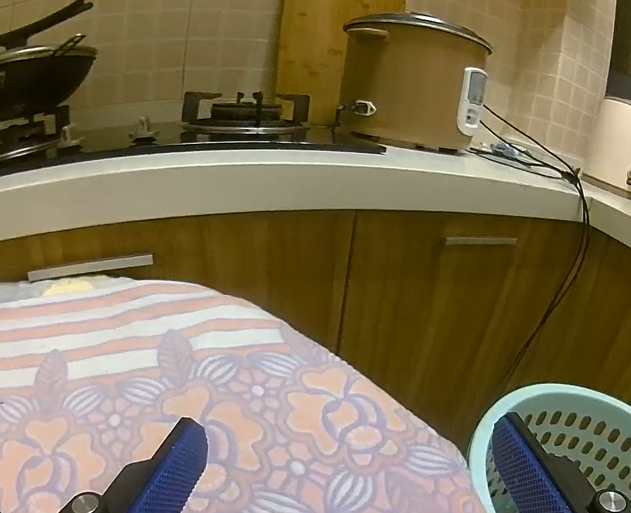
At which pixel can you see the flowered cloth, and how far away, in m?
(93, 404), 0.216 m

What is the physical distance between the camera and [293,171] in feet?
1.286

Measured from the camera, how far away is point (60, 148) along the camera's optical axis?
0.407 metres

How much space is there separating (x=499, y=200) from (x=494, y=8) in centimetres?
89.2

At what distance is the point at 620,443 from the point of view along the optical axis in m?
0.304

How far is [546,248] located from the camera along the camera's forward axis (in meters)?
0.587

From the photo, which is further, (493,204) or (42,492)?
(493,204)

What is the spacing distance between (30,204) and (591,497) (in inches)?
16.92

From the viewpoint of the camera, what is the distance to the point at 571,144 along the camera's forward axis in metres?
1.010

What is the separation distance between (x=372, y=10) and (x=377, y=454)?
0.985 metres

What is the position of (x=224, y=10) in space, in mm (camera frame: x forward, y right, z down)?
(781, -220, -580)

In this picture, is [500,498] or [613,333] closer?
[500,498]

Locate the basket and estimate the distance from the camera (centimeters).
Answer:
(577, 398), 33.2 centimeters

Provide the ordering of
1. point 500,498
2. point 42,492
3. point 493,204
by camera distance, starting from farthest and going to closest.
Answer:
point 493,204, point 500,498, point 42,492

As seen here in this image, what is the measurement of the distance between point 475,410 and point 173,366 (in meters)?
0.674

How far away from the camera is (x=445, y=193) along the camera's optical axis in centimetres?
46.3

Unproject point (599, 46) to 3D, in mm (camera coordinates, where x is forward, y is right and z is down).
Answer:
(895, 864, -721)

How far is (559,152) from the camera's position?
1.009m

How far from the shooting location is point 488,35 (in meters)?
0.996
